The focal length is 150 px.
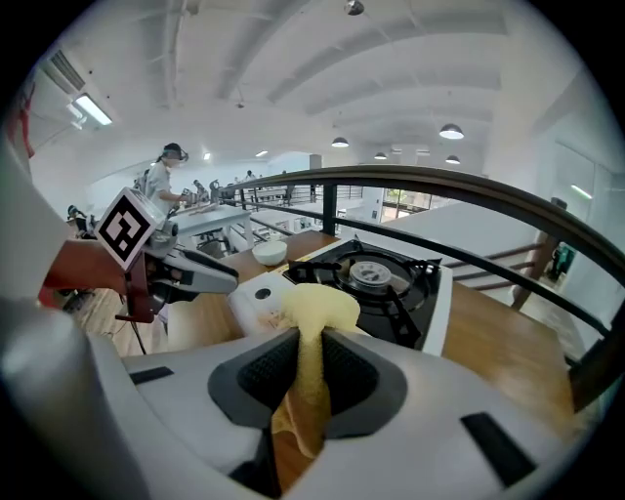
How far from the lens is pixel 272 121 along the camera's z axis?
121.61 inches

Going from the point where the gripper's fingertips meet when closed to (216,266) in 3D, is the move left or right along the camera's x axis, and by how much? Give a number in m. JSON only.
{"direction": "left", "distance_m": 0.148}

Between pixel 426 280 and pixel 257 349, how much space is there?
25.5 cm

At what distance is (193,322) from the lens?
224mm

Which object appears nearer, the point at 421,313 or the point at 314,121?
the point at 421,313

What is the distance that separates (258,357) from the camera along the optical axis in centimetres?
6.3

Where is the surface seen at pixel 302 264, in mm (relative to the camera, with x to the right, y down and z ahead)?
(-16, 17, 244)

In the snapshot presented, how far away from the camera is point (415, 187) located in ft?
1.237

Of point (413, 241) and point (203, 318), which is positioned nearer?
point (203, 318)

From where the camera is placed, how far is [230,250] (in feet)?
7.265

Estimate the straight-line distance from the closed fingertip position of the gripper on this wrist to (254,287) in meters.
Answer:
0.129

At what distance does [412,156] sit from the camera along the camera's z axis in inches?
158.51

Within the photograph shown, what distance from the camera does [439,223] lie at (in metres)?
1.391

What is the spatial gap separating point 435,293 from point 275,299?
0.758 ft

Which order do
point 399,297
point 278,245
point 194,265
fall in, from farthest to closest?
point 278,245 → point 399,297 → point 194,265

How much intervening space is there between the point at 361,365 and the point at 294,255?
1.374 ft

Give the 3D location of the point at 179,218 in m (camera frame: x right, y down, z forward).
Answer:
(-1.447, -0.394, 1.255)

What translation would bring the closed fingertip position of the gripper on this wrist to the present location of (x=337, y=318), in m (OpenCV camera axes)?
(0.028, -0.001, 0.005)

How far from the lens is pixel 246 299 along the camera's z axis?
0.187 m

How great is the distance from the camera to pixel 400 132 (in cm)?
360.9

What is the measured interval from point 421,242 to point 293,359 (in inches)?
21.13

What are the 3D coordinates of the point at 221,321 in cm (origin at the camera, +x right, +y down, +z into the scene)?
(-16.9, 12.6, 23.4)

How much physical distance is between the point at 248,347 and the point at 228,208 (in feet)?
5.706

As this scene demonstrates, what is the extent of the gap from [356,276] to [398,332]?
105mm

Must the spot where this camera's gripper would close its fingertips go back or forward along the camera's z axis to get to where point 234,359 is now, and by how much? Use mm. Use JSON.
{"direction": "back", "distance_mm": 50}

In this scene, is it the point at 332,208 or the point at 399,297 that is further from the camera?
the point at 332,208

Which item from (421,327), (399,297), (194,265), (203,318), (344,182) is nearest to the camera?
(421,327)
